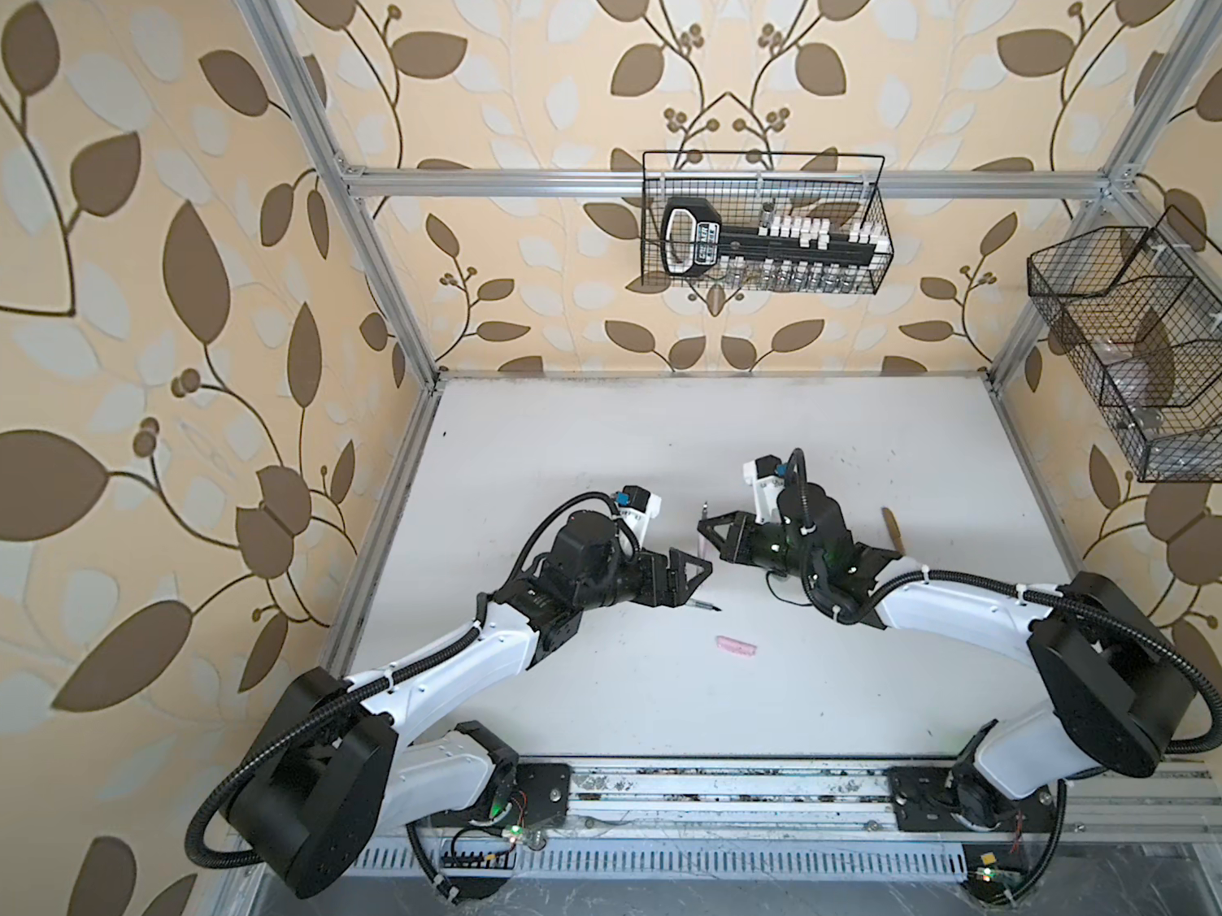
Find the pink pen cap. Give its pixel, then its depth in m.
(729, 643), 0.876 m
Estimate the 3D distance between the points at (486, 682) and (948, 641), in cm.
43.4
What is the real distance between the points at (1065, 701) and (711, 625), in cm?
52.1
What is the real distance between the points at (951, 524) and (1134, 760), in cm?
58.4
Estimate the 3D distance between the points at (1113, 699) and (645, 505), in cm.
49.7
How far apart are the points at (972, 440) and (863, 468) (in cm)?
22.6
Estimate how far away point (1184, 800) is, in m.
0.76
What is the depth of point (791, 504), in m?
0.68
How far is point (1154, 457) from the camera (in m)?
0.66
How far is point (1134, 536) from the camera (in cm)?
90.5
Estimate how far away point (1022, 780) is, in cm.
59.7
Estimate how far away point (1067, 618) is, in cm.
48.7
